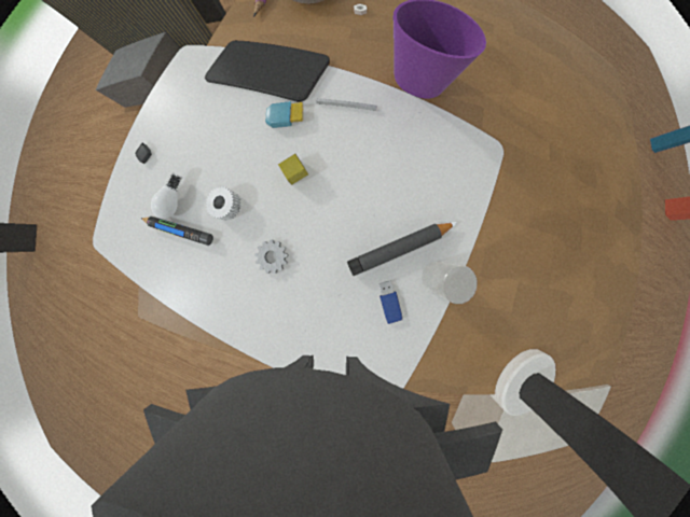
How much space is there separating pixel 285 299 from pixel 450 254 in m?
0.175

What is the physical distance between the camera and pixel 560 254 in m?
0.247

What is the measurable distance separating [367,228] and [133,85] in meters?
1.659

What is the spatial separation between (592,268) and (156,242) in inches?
22.93

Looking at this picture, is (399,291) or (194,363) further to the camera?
(194,363)

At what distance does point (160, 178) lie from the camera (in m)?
0.254

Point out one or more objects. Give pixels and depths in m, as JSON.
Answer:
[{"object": "gear", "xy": [264, 261], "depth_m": 0.247}, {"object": "cylinder", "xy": [450, 281], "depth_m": 0.189}, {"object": "marker", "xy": [398, 248], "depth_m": 0.235}, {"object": "plug", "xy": [390, 303], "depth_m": 0.246}, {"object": "cube", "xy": [292, 169], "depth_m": 0.230}]

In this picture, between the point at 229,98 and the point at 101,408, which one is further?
the point at 101,408

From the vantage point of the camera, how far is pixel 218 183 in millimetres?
253

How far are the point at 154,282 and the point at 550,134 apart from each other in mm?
550

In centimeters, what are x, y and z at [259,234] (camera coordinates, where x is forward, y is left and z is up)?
(25.4, 8.8, 2.5)

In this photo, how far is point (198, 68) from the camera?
0.247 metres

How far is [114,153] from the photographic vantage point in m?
1.125

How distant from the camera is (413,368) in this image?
0.839ft

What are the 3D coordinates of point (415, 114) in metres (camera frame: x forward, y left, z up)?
(0.245, -0.077, 0.157)

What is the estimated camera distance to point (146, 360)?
117.0cm

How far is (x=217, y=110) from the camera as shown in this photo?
0.817ft
